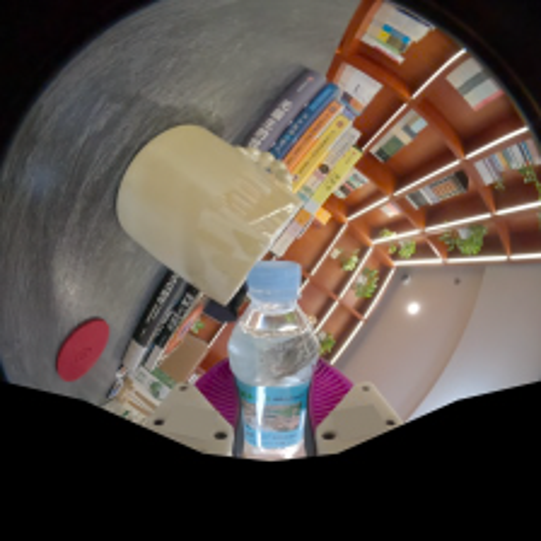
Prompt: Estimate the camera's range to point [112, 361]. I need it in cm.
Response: around 21.0 cm

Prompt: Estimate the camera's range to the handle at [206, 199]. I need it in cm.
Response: around 8.7 cm

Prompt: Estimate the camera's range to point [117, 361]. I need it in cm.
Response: around 23.0 cm

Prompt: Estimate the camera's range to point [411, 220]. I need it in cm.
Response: around 146.5 cm

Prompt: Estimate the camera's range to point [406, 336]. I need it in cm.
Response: around 173.1 cm

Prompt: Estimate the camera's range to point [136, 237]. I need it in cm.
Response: around 10.3 cm

